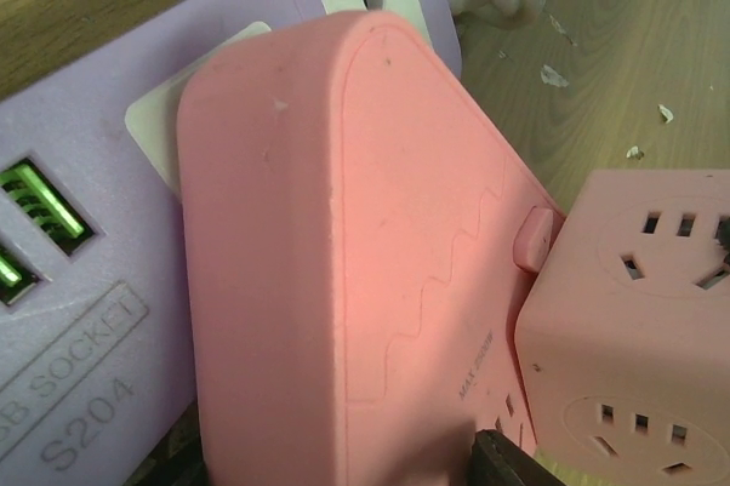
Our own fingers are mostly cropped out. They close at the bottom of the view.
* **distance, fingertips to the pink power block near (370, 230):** 5.5 centimeters
